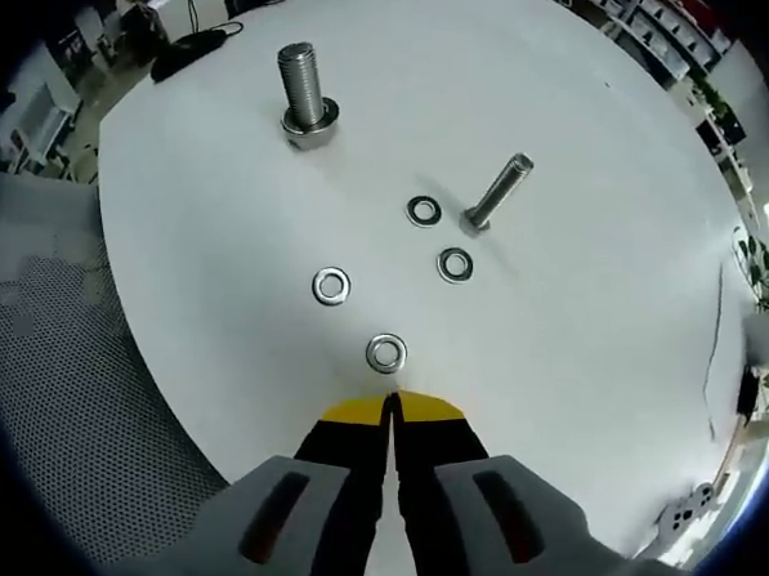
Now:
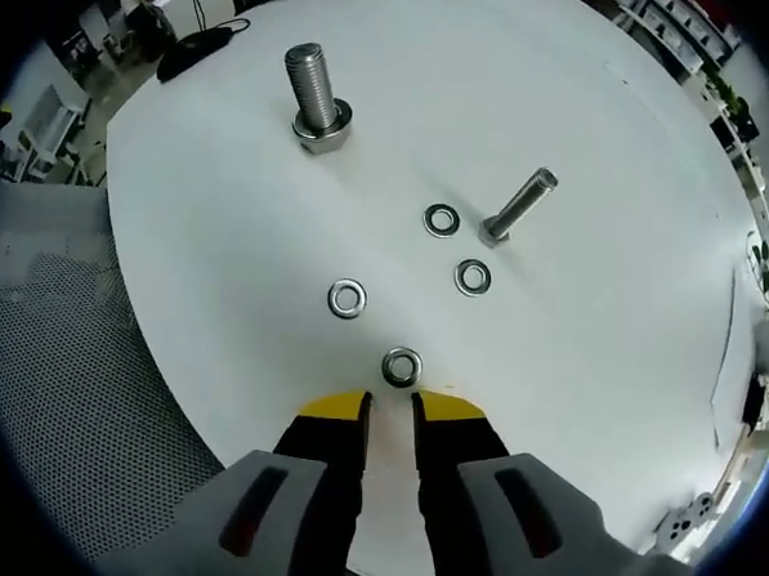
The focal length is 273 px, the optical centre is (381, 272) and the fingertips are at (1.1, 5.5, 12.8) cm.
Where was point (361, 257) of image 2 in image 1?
[345, 248]
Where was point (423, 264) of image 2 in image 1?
[405, 254]
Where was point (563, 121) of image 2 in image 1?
[543, 119]
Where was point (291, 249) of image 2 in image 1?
[277, 239]
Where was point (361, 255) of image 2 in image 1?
[345, 247]
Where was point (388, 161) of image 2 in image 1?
[372, 156]
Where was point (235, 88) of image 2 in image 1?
[227, 88]
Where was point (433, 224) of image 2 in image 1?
[416, 215]
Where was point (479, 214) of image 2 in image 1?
[460, 205]
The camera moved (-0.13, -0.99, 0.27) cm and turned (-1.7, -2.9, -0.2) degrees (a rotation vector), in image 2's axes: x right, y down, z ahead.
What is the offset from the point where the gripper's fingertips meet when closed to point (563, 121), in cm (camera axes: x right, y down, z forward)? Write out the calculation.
Same point in image 1: (543, 119)
Lens distortion: too large to triangulate
Estimated depth ≈ 15.7 cm
Right of the camera ≈ 14.6 cm
Down from the camera ≈ -12.1 cm
Offset = (right, down, depth) - fingertips = (14.6, -12.1, 15.7) - (1.1, 5.5, 12.8) = (13.5, -17.6, 2.9) cm
Is that point where the fingertips would close? no
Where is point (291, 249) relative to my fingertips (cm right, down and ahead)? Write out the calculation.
Same point in image 1: (277, 239)
Lens distortion: small
With the camera's turn undone = (277, 239) rotated by (1.7, 2.9, 0.2) degrees = (292, 231)
Shift in y = 231 - 249 = -18 px
Pixels from centre = 231 - 272 = -41 px
Depth = (focal length * move down - pixels from centre * move ahead) / shift = (273 * (-0.99) - (-41) * 0.27) / (-18) = (-270.27 - (-11.07)) / (-18) = -259.2 / (-18) = 14.4 cm
Right of the camera ≈ -4.9 cm
Down from the camera ≈ -1.3 cm
Offset = (right, down, depth) - fingertips = (-4.9, -1.3, 14.4) - (1.1, 5.5, 12.8) = (-6.0, -6.8, 1.6) cm
Is that point where the fingertips would close? no
